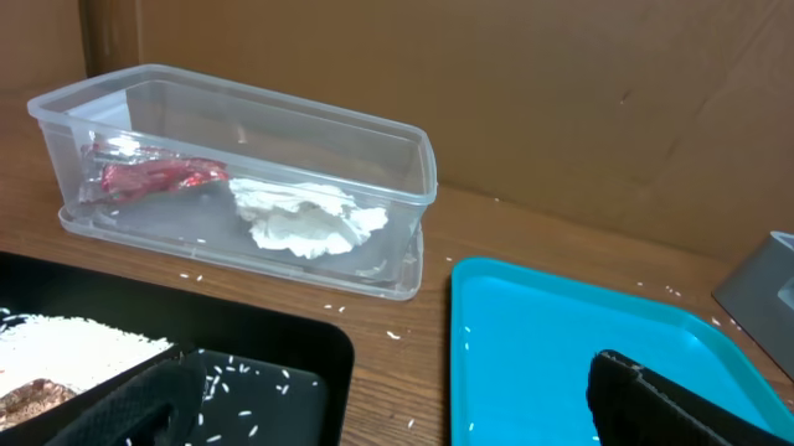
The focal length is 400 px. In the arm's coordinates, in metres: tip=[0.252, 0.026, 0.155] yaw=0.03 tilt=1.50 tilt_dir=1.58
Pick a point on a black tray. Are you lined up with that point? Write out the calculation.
Black tray: pixel (277, 341)
Spot straight below the gripper: below the picture
Error right in the picture ≈ -0.045 m
Error up in the picture ≈ 0.126 m
Picture right, in the arm's axes = (cos(yaw), sin(yaw)) = (cos(0.03), sin(0.03)) = (1.000, 0.030)
Picture up, in the arm's axes = (-sin(yaw), cos(yaw)) = (-0.030, 1.000)
Move = error right × picture right + error up × picture up = -0.045 × (1.000, 0.030) + 0.126 × (-0.030, 1.000) = (-0.049, 0.125) m
Goal = tip + move = (0.252, 0.026) + (-0.049, 0.125) = (0.203, 0.151) m
Distance to move = √((-0.049)² + 0.125²) = 0.134 m
Lined up (within 0.02 m)? 0.134 ≥ 0.02, so no
